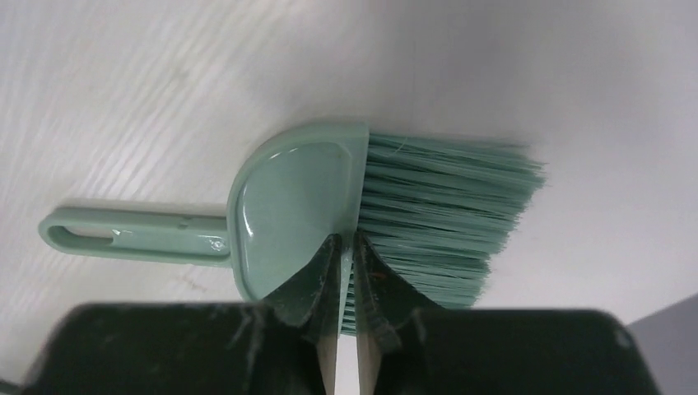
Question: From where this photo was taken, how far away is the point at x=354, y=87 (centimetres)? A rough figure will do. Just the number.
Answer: 12

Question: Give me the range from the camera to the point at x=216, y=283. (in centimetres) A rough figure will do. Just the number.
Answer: 18

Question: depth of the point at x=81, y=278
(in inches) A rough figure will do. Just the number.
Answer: 7

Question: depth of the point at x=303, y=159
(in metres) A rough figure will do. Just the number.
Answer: 0.13

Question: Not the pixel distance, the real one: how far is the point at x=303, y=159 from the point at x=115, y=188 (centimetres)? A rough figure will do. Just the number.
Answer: 8

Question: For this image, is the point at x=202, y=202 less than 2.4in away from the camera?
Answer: no

